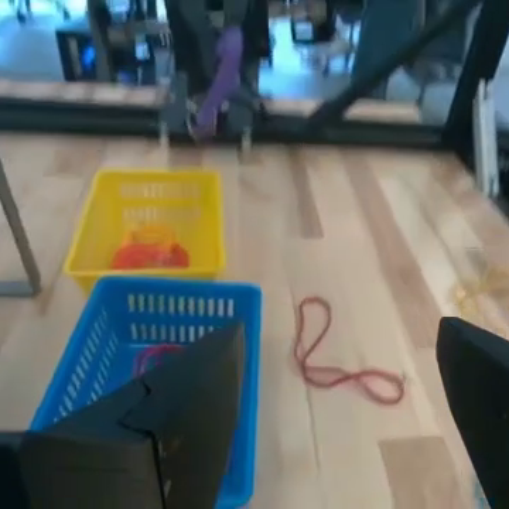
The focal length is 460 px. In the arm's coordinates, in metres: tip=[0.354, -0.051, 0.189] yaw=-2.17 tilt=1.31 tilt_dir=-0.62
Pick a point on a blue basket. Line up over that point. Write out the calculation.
Blue basket: at (143, 311)
Where the gripper would land: below the picture
Offset right in the picture ≈ -0.113 m
Offset up in the picture ≈ 0.169 m
Picture right, in the arm's axes = (cos(yaw), sin(yaw)) = (cos(-2.17), sin(-2.17)) = (-0.564, -0.826)
Picture up, in the arm's axes = (-sin(yaw), cos(yaw)) = (0.826, -0.564)
Move = offset right · picture right + offset up · picture up = -0.113 · (-0.564, -0.826) + 0.169 · (0.826, -0.564) = (0.203, -0.002) m
Target = tip + move = (0.354, -0.051) + (0.203, -0.002) = (0.557, -0.053) m
Distance to move = √(0.203² + (-0.002)²) = 0.203 m
Lined up before the move (within 0.02 m)? 0.203 ≥ 0.02, so no
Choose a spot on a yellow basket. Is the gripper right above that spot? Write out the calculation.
Yellow basket: at (171, 198)
Where the gripper would land: below the picture
Offset right in the picture ≈ -0.130 m
Offset up in the picture ≈ 0.321 m
Picture right, in the arm's axes = (cos(yaw), sin(yaw)) = (cos(-2.17), sin(-2.17)) = (-0.564, -0.826)
Picture up, in the arm's axes = (-sin(yaw), cos(yaw)) = (0.826, -0.564)
Move = offset right · picture right + offset up · picture up = -0.130 · (-0.564, -0.826) + 0.321 · (0.826, -0.564) = (0.338, -0.074) m
Target = tip + move = (0.354, -0.051) + (0.338, -0.074) = (0.692, -0.125) m
Distance to move = √(0.338² + (-0.074)²) = 0.346 m
Lined up (within 0.02 m)? 0.346 ≥ 0.02, so no
